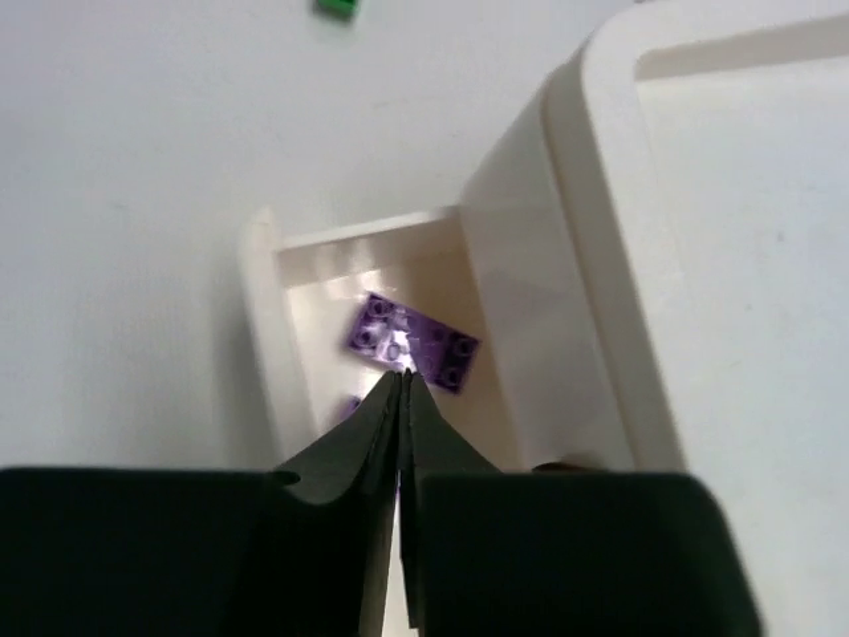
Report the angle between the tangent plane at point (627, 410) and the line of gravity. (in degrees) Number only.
1
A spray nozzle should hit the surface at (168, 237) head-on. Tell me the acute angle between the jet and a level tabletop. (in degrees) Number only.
90
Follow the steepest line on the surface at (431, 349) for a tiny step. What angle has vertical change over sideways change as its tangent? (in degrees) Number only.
19
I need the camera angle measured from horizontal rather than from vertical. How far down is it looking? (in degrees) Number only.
72
